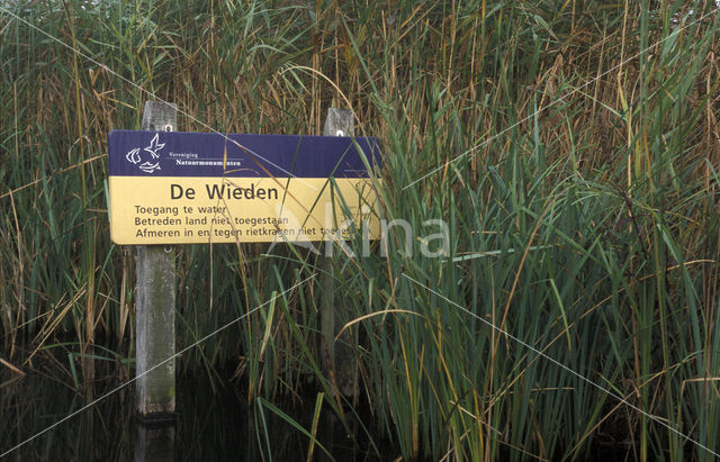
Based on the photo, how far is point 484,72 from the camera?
9.34ft

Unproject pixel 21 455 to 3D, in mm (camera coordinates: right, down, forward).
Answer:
(-1013, 674, 2232)

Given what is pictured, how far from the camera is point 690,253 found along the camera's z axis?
204 centimetres

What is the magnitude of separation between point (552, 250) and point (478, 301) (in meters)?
0.25

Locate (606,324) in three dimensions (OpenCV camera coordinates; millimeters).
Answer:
(625, 236, 1886)

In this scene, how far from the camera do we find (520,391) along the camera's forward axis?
2039 mm

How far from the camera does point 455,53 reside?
2871 mm

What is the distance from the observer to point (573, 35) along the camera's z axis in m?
2.95

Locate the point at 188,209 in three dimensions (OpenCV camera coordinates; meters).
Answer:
(-0.55, -0.07, 2.38)

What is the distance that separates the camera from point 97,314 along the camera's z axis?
3.35 metres

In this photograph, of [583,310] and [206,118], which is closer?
[583,310]

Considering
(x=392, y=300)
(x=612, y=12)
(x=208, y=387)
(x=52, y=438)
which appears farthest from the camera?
(x=612, y=12)

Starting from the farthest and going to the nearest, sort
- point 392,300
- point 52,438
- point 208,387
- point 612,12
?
point 612,12 → point 208,387 → point 52,438 → point 392,300

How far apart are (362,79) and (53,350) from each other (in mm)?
1772

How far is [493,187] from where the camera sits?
2.20 metres

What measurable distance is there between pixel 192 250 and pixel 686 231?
66.5 inches

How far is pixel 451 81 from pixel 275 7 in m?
1.10

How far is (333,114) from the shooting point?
2.63 meters

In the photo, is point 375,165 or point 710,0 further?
point 710,0

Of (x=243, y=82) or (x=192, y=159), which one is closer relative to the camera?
(x=192, y=159)

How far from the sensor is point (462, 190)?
2150 millimetres

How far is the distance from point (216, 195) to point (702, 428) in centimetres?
155

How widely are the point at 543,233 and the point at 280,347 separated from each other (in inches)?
44.7
